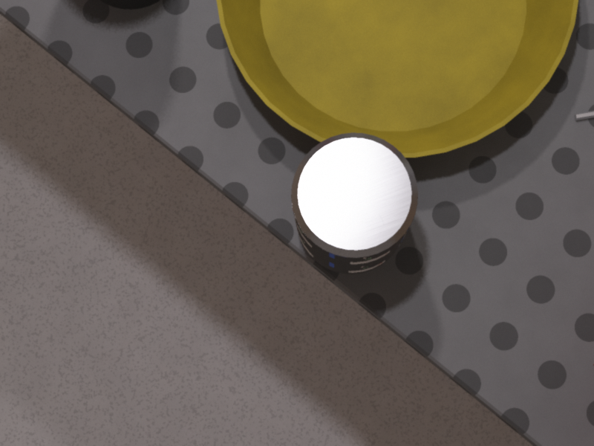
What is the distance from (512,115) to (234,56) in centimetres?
18.5

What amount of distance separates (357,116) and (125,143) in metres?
0.910

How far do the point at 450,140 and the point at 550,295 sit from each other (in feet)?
0.413

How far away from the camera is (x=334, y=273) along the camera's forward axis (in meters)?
0.719

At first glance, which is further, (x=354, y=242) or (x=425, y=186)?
(x=425, y=186)

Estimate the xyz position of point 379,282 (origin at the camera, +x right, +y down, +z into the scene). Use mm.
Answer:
(56, 40, 717)

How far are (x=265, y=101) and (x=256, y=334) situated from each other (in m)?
0.886

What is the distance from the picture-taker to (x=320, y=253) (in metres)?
0.644

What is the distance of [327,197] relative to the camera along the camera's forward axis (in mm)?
615

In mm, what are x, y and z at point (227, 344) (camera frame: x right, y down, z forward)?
(-101, 177, 1542)

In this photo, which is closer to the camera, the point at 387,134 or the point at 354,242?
the point at 354,242

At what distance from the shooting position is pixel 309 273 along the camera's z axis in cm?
155.2

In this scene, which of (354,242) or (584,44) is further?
(584,44)

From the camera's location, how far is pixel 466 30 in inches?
28.96

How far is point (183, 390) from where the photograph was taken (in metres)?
1.534

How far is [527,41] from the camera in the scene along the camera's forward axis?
72.6cm

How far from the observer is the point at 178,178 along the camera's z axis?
1.578m

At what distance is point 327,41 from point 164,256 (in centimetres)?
87.1

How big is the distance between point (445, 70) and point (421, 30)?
0.033 metres

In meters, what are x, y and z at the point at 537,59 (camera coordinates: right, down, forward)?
(0.160, -0.109, 0.707)

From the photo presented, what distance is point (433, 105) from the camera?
72.9 centimetres
